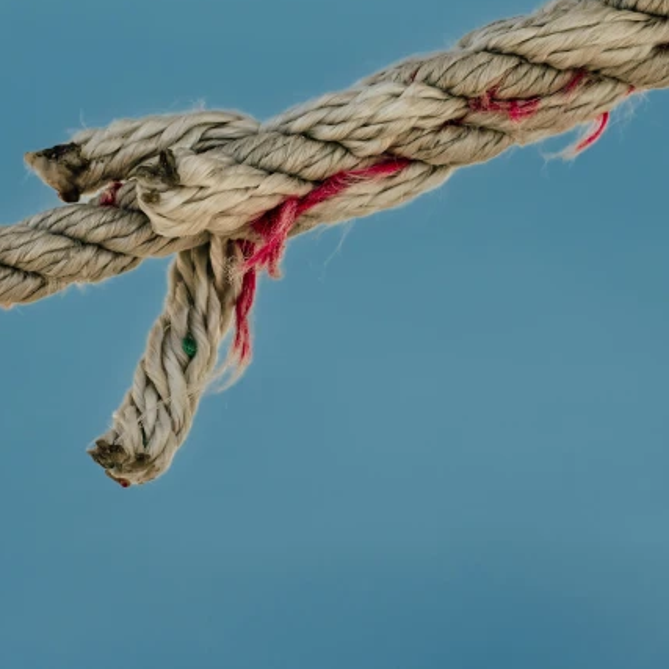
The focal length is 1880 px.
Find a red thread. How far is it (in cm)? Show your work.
Location: (279, 235)
Edges: (234, 353), (389, 159)
Size in the image = sqrt((389 - 234)^2 + (353 - 159)^2) = 248 px
True size: about 6.5 cm
Depth = focal length * true size / size in the image = 1880 * 6.5 / 248 = 49.3 cm
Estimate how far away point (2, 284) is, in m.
0.505
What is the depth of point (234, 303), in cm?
50.7
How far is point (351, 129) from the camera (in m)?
0.472
